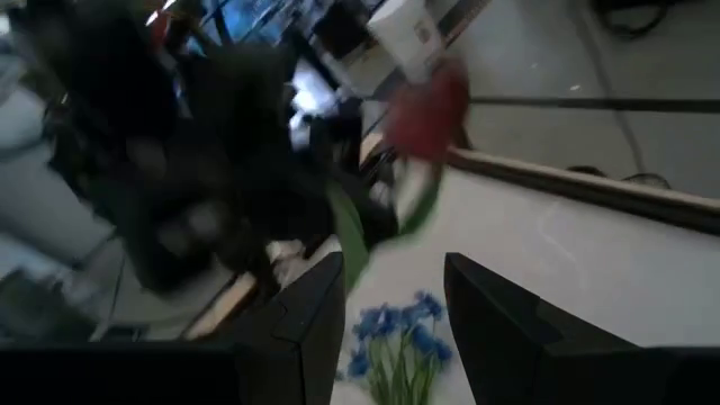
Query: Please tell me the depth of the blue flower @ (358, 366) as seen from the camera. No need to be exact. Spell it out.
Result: four hundred eighty-eight millimetres
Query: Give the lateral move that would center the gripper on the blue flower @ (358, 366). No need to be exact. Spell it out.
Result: left by eighteen millimetres
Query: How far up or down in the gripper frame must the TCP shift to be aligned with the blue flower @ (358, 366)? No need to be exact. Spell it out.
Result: down by three hundred eighteen millimetres
